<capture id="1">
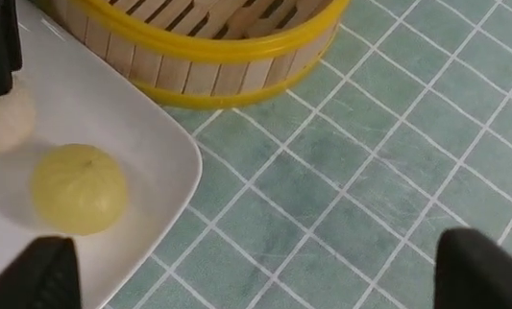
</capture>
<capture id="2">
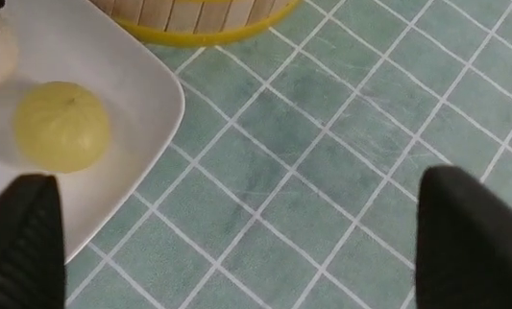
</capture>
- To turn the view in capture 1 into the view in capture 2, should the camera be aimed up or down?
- down
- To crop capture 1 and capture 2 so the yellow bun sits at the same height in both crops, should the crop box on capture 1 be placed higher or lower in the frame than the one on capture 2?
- lower
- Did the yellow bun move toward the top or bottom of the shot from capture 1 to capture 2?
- top
